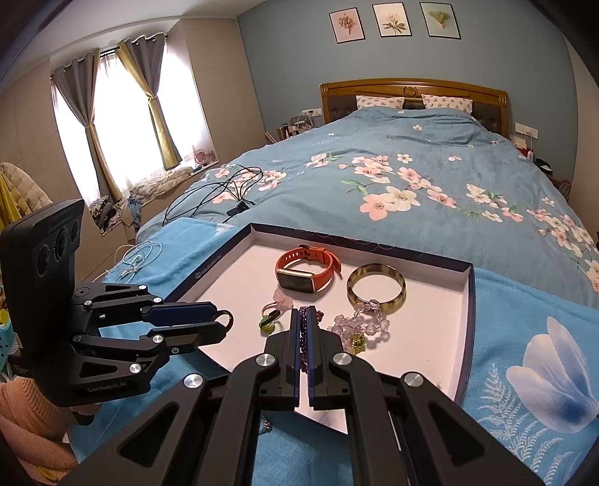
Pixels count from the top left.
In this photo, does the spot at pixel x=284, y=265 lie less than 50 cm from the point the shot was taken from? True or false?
True.
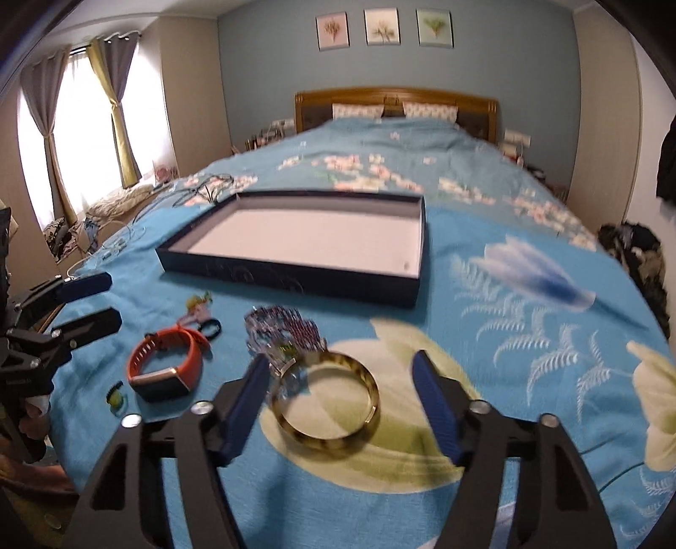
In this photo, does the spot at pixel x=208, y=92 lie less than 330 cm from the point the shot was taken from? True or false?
True.
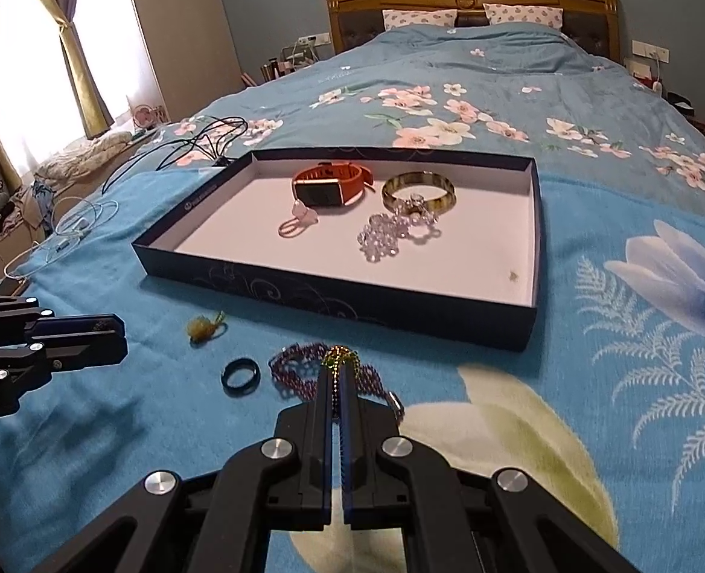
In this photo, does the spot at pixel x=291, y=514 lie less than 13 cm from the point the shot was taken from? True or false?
True.
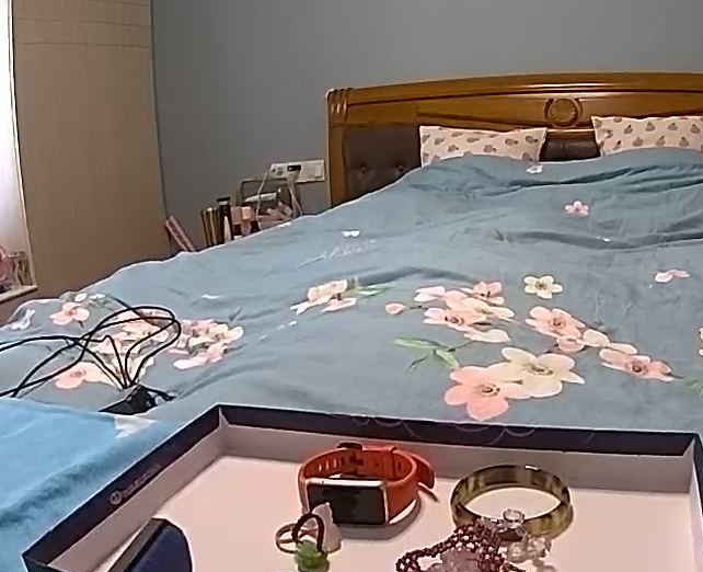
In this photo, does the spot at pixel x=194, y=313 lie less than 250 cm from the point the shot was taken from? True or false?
True.
